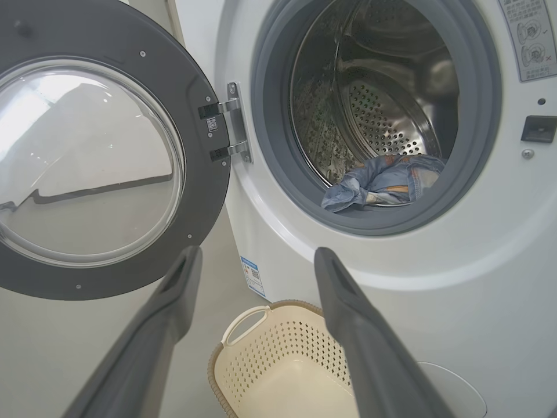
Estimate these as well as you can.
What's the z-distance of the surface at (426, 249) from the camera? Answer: 38.3 cm
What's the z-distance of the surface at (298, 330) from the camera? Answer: 57.6 cm
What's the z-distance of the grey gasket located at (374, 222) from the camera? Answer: 42.1 cm
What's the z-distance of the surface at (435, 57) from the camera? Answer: 61.2 cm
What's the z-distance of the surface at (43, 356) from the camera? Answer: 64.0 cm
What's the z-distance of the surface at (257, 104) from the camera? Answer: 48.3 cm
